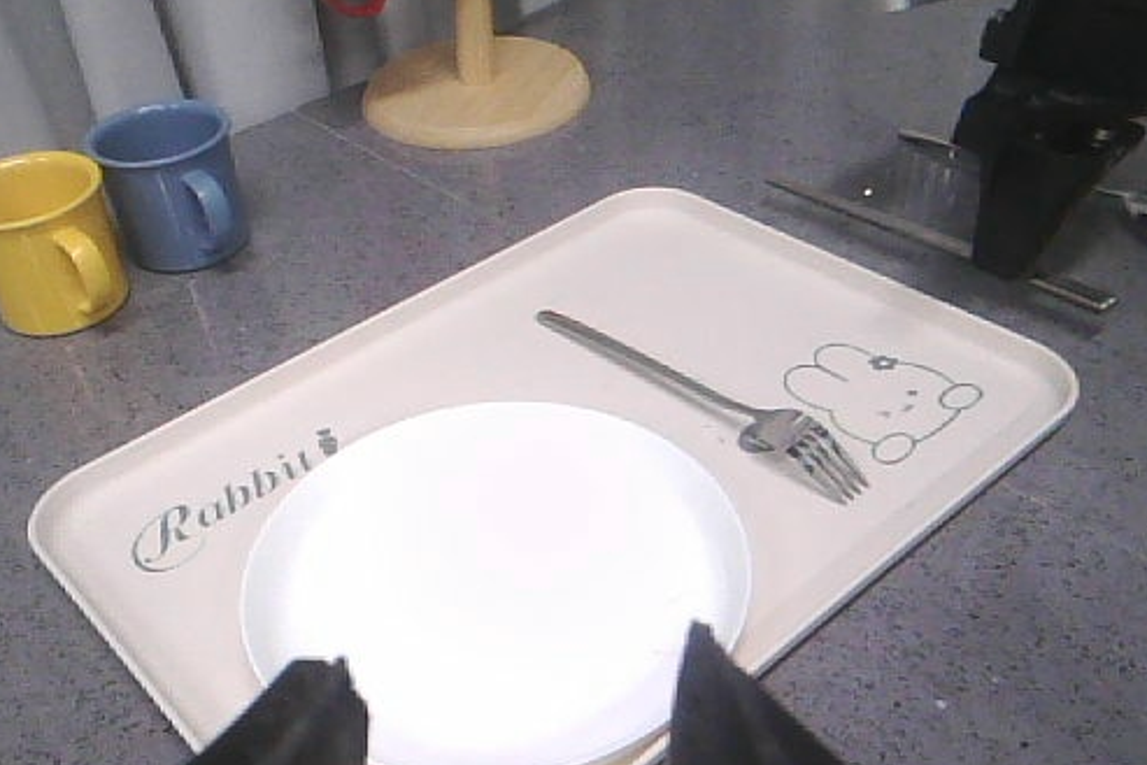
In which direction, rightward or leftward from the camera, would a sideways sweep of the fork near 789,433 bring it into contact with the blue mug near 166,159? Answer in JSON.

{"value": "leftward"}

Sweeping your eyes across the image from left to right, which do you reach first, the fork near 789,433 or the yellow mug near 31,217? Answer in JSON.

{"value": "the yellow mug"}

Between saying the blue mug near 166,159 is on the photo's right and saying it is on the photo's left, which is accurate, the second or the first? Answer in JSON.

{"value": "the second"}

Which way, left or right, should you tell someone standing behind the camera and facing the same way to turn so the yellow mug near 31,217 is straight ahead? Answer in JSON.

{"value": "left"}

